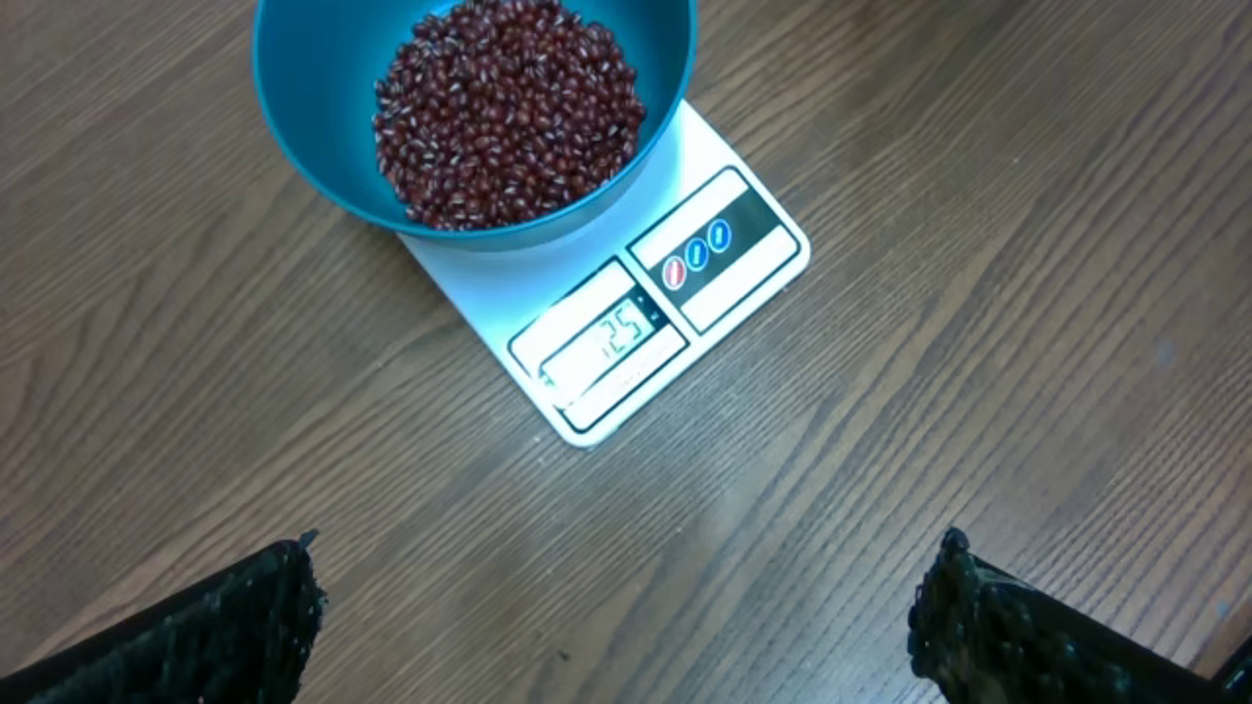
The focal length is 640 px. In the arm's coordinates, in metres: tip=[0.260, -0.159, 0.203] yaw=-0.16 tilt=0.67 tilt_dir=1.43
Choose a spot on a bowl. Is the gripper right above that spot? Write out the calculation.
Bowl: pixel (323, 40)
Where the gripper would land: (634, 519)
Gap right in the image ≈ -0.131 m
Gap up in the image ≈ 0.198 m
Image right, in the arm's axes = (cos(yaw), sin(yaw)) = (cos(-0.16), sin(-0.16)) = (0.987, -0.159)
Image up, in the arm's axes = (-sin(yaw), cos(yaw)) = (0.159, 0.987)
Move = gap right × image right + gap up × image up = -0.131 × (0.987, -0.159) + 0.198 × (0.159, 0.987) = (-0.098, 0.216) m
Target = tip + move = (0.260, -0.159) + (-0.098, 0.216) = (0.162, 0.057) m
Distance to move = √((-0.098)² + 0.216²) = 0.237 m
Lined up (within 0.02 m)? 0.237 ≥ 0.02, so no
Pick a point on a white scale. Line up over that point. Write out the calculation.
White scale: pixel (597, 309)
Where the gripper would land: (634, 519)
Gap right in the image ≈ -0.018 m
Gap up in the image ≈ 0.096 m
Image right, in the arm's axes = (cos(yaw), sin(yaw)) = (cos(-0.16), sin(-0.16)) = (0.987, -0.159)
Image up, in the arm's axes = (-sin(yaw), cos(yaw)) = (0.159, 0.987)
Move = gap right × image right + gap up × image up = -0.018 × (0.987, -0.159) + 0.096 × (0.159, 0.987) = (-0.003, 0.098) m
Target = tip + move = (0.260, -0.159) + (-0.003, 0.098) = (0.257, -0.061) m
Distance to move = √((-0.003)² + 0.098²) = 0.098 m
Lined up already (within 0.02 m)? 0.098 ≥ 0.02, so no
